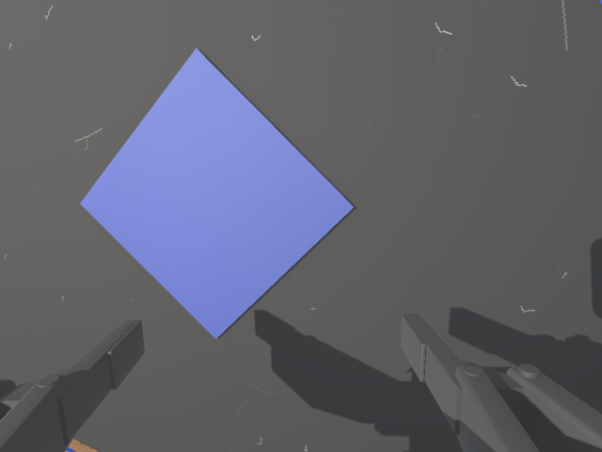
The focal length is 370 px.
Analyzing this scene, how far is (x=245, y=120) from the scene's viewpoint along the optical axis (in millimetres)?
180

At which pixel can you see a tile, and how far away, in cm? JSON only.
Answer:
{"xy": [213, 197], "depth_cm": 19.2}

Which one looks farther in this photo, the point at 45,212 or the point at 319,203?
the point at 45,212

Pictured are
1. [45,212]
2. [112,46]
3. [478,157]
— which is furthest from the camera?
[45,212]

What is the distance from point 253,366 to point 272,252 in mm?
70

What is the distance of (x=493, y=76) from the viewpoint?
159 millimetres

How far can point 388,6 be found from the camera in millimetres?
161

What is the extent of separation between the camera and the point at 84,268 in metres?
0.218

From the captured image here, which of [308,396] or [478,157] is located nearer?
[478,157]

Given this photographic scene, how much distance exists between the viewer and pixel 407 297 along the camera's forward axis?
185mm

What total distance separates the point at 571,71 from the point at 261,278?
6.61 inches

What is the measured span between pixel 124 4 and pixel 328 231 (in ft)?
0.496

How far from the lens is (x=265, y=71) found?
0.577ft

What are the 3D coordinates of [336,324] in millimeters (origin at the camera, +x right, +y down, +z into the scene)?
(19, 52, 195)

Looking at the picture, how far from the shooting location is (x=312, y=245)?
187 millimetres

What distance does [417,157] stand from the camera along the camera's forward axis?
171 millimetres

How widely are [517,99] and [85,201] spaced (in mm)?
224

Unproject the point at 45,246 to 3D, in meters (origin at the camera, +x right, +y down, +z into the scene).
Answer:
(-0.153, 0.012, 0.220)
